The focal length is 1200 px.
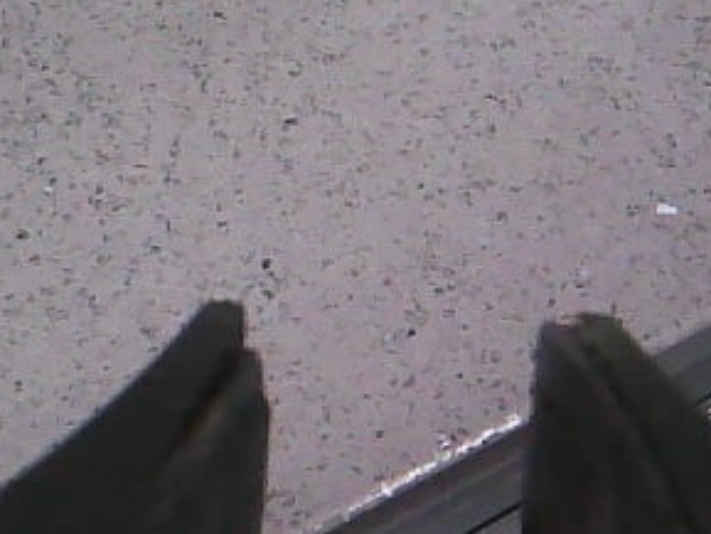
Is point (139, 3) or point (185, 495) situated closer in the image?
point (185, 495)

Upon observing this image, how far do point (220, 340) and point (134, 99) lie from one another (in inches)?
8.67

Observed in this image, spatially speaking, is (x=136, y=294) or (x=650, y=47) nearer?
(x=136, y=294)

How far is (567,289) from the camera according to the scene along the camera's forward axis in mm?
300

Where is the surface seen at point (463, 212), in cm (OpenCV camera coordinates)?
(2.8, -1.4, 30.8)

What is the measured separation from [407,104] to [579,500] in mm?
223

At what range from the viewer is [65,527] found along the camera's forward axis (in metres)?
0.081

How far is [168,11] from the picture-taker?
333 millimetres

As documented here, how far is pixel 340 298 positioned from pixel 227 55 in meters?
0.078

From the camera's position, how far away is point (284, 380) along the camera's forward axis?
289 millimetres

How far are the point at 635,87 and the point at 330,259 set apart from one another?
0.098m

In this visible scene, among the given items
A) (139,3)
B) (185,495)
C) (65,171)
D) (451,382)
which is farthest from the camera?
(139,3)

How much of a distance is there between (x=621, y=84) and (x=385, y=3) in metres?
0.070

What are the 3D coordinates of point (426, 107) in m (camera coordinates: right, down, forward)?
(0.019, -0.043, 0.321)

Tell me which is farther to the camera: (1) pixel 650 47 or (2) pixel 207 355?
(1) pixel 650 47

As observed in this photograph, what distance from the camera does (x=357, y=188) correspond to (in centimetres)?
31.1

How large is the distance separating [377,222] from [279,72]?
0.172 ft

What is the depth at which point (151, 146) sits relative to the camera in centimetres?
31.5

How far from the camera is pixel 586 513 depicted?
106 mm

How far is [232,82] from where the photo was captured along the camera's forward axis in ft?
1.061

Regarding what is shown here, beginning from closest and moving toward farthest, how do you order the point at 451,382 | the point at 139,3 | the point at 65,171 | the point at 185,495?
1. the point at 185,495
2. the point at 451,382
3. the point at 65,171
4. the point at 139,3

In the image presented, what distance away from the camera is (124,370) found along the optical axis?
289 mm

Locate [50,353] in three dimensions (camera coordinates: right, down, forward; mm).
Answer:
(-71, 19, 291)
